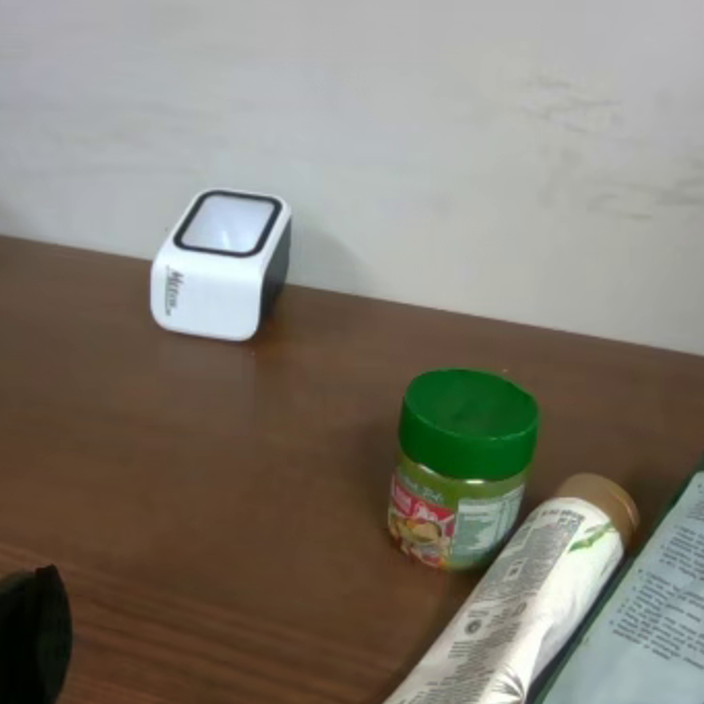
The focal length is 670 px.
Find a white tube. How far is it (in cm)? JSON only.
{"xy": [459, 700], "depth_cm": 23.6}
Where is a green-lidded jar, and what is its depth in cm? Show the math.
Position in the image: (467, 424)
Edges: (450, 569), (475, 370)
Apparent size = √((475 - 450)² + (569 - 370)²) = 201 px
Physical size ≈ 10.0 cm
Depth = focal length · physical size / apparent size = 670 · 10.0 / 201 = 33.3 cm
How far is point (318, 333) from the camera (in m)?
0.566
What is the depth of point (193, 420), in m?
0.436
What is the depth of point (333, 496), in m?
0.383
